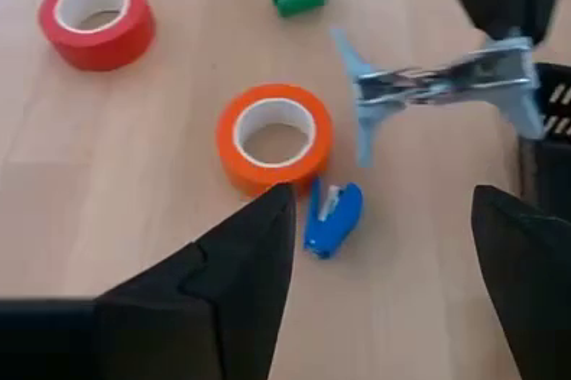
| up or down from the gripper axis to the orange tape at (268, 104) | down |
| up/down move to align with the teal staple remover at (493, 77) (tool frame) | up by 26 mm |
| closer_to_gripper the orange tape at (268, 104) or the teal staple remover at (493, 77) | the teal staple remover |
